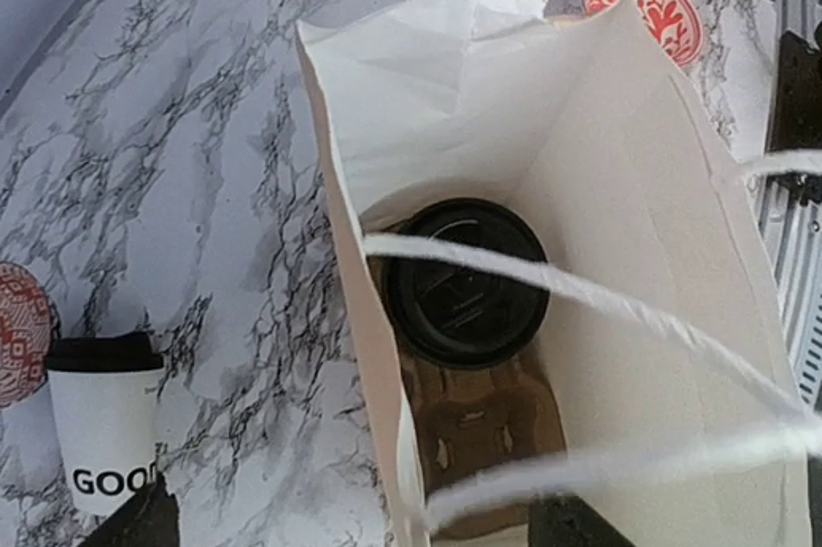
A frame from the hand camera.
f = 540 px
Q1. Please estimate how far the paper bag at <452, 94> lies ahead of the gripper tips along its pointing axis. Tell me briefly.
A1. 135 mm or so.

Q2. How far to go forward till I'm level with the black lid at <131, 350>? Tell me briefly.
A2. Still 212 mm.

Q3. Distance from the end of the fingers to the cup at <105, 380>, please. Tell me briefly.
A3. Roughly 274 mm.

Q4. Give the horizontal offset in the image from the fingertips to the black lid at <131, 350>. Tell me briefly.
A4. Roughly 148 mm to the left.

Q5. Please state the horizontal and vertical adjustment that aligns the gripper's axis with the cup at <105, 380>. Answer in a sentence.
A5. Go 157 mm to the left and 130 mm down.

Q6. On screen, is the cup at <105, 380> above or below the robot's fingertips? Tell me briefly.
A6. In the shot, the cup at <105, 380> is above the robot's fingertips.

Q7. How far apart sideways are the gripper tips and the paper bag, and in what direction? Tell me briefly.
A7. Something like 38 mm to the right.

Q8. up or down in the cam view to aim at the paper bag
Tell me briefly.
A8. Looks like up.

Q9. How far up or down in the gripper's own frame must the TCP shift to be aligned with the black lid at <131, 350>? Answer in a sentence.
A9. Move the gripper 126 mm down.

